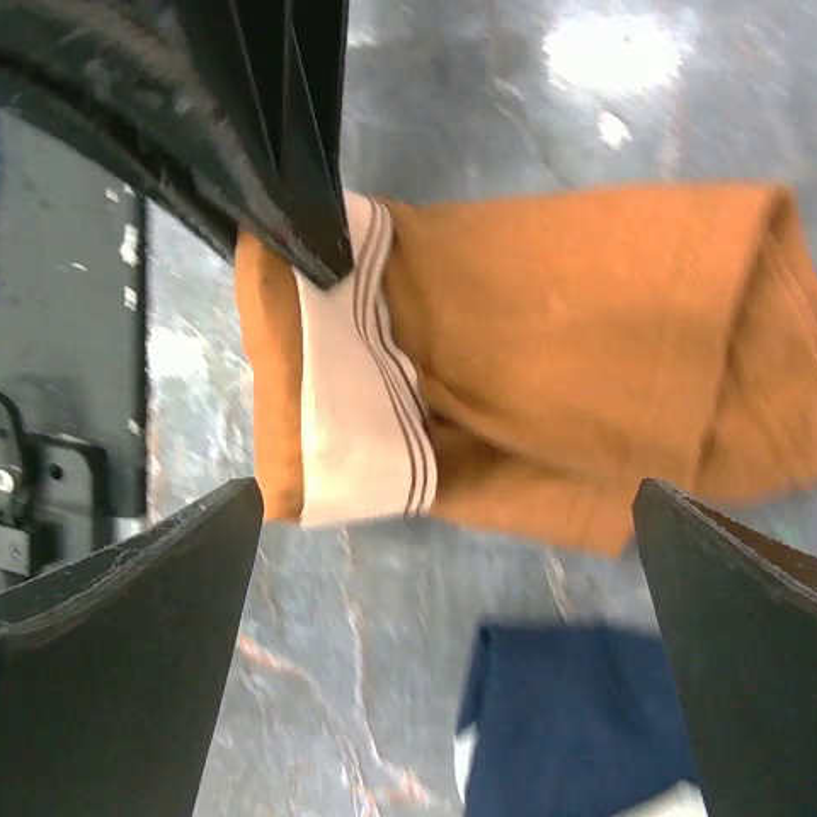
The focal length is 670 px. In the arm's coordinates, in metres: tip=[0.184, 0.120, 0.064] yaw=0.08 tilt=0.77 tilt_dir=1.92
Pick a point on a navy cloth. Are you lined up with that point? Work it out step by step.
Navy cloth: pixel (577, 715)
Going straight down, the gripper lands at: (482, 465)
Gap right in the picture ≈ 0.027 m
Gap up in the picture ≈ -0.071 m
Picture right, in the arm's axes = (cos(yaw), sin(yaw)) = (cos(0.08), sin(0.08)) = (0.997, 0.080)
Picture up, in the arm's axes = (-sin(yaw), cos(yaw)) = (-0.080, 0.997)
Move = gap right × picture right + gap up × picture up = 0.027 × (0.997, 0.080) + (-0.071) × (-0.080, 0.997) = (0.033, -0.069) m
New position = tip + move = (0.184, 0.120) + (0.033, -0.069) = (0.217, 0.051) m
Length of the move = √(0.033² + (-0.069)²) = 0.076 m
Lined up (within 0.02 m)? 0.076 ≥ 0.02, so no
